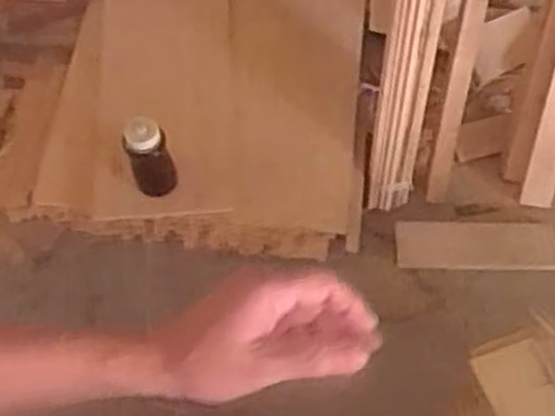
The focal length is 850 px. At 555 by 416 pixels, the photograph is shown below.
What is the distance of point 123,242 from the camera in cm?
167.6

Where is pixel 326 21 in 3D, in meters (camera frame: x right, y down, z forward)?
(0.113, -0.433, 1.960)

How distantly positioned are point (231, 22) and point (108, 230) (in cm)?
59.6

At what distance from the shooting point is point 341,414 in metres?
1.550

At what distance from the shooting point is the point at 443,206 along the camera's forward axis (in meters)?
1.722

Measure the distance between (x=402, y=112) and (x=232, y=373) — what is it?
1.220 m

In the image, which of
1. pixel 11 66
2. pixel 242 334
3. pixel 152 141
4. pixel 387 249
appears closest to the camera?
pixel 242 334

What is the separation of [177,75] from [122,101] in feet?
0.446

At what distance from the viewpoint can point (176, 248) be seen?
1660 mm

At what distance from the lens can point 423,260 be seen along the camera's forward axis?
165.3cm

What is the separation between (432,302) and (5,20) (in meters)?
1.165

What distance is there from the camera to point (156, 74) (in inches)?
74.48

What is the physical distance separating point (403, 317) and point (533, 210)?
1.196ft

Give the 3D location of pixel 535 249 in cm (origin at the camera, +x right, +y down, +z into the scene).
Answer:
(51.2, 8.3, 165.1)

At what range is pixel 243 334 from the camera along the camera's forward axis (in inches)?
19.77

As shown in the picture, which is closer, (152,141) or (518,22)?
(152,141)

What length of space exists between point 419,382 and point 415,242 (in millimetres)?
284

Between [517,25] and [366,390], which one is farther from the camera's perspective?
[517,25]

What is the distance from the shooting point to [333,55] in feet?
6.287

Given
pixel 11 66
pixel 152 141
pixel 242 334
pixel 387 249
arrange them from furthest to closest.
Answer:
pixel 11 66
pixel 387 249
pixel 152 141
pixel 242 334

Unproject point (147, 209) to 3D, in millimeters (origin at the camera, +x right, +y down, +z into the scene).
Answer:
(-250, 2, 1659)

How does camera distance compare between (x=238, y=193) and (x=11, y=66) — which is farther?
(x=11, y=66)

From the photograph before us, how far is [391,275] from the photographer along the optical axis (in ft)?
5.364
